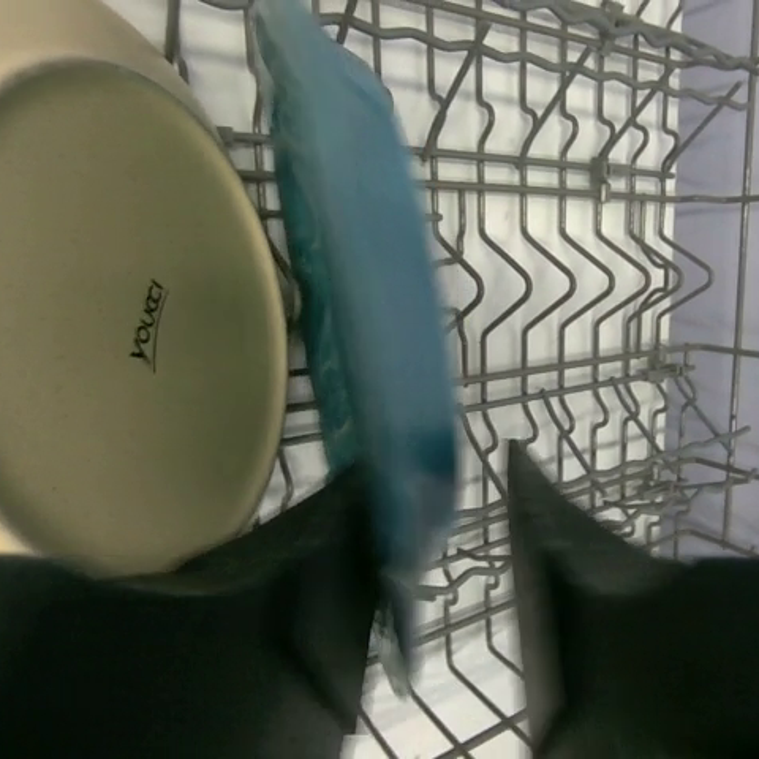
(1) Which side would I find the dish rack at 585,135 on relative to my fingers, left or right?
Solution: right
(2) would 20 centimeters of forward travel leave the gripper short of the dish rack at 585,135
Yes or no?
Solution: yes
